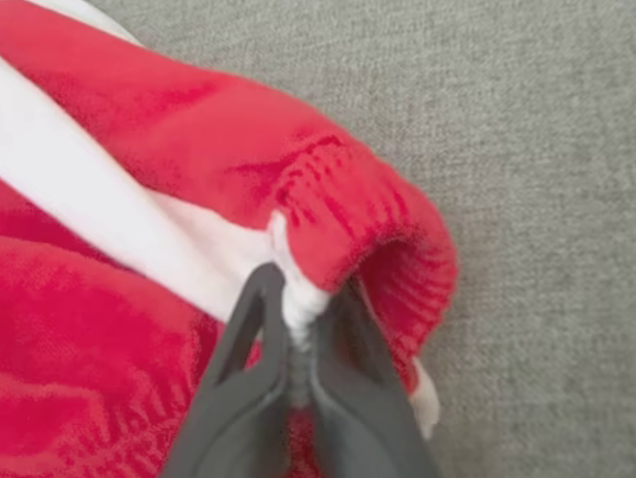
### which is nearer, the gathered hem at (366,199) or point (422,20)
the gathered hem at (366,199)

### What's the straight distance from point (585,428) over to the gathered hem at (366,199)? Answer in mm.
about 42 millimeters

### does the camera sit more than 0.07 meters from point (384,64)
yes

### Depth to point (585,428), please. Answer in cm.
about 9.1 centimeters

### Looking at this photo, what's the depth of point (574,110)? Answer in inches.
about 4.5 inches

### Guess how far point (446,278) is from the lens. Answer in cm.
about 10.2 centimeters

